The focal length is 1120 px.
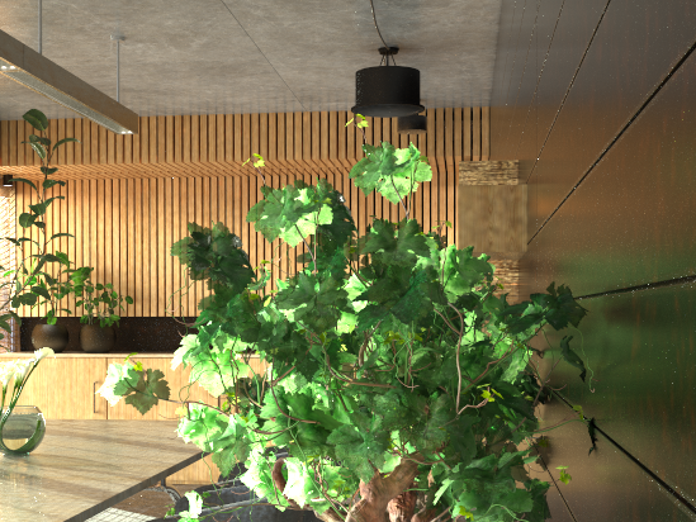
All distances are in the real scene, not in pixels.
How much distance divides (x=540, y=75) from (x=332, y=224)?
1.45 metres

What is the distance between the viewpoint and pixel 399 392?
1.86m

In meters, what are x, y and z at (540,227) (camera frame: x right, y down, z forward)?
(0.56, -0.10, 3.28)

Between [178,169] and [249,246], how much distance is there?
47.8 inches

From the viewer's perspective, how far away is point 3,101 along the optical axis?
971 centimetres

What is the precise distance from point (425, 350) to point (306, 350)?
0.69 ft

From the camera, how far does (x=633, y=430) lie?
1.46 meters

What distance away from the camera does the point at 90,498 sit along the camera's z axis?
424 cm

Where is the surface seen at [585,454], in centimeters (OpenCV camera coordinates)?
(43, 35, 204)

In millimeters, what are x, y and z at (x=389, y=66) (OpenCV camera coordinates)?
(280, -1313, 7724)

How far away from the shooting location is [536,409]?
343 cm

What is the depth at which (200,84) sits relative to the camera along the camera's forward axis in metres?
9.07

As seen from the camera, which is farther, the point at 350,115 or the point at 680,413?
the point at 350,115

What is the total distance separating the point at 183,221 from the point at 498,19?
17.0 ft

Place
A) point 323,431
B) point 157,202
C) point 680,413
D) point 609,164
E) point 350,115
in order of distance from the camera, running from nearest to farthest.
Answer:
point 680,413 < point 609,164 < point 323,431 < point 350,115 < point 157,202

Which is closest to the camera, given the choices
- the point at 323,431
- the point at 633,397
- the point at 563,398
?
the point at 633,397

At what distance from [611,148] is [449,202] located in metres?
9.59

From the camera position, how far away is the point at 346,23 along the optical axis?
7.26 meters

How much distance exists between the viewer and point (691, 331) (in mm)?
1089

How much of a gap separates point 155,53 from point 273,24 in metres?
1.16

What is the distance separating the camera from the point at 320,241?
2058 mm

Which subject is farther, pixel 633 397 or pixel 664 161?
pixel 633 397

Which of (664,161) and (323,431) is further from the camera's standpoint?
(323,431)
